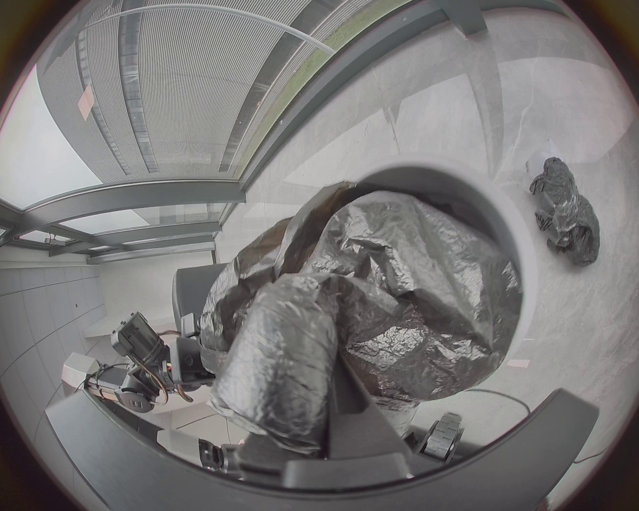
**Give me the difference in range between the spot at (312, 157) and the spot at (436, 169), the first being farther. (Unit: cm) Round it.**
46 cm

**What's the distance to the spot at (224, 188) from the camera position? (Unit: cm) Round it.**
111 cm

**What's the camera depth reading for the spot at (453, 197)? (Unit: cm) Round it.**
12 cm

**Report the point-to-point distance between the spot at (312, 157) and the spot at (250, 226). (Unit: cm) Round it.**
81 cm

**I need to know if the spot at (211, 379) is closer than 9.6 cm to the camera. (Y/N)**
N

**Tell me the distance from the viewpoint to the spot at (368, 120). (Unit: cm) Round it.**
37 cm

**distance camera the spot at (250, 226)
(Unit: cm) Round it.**
120 cm

